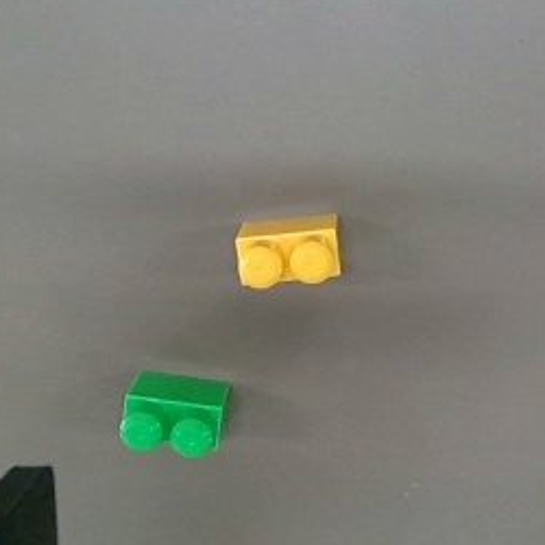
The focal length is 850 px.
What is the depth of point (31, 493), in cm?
13.9
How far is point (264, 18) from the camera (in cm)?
52.7
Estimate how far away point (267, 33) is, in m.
0.529
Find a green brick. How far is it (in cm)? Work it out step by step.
Position in the image: (177, 410)
Edge pixels: (123, 408), (222, 421)
Span in the image = sqrt((222 - 123)^2 + (421 - 408)^2) = 100 px
Real span ≈ 6.3 cm
Distance from the camera = focal length * real span / span in the image = 850 * 6.3 / 100 = 53.5 cm
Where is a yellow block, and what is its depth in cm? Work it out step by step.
Position in the image: (280, 249)
Edge pixels: (238, 257), (338, 246)
Span in the image = sqrt((338 - 238)^2 + (257 - 246)^2) = 101 px
Real span ≈ 6.0 cm
Distance from the camera = focal length * real span / span in the image = 850 * 6.0 / 101 = 50.5 cm
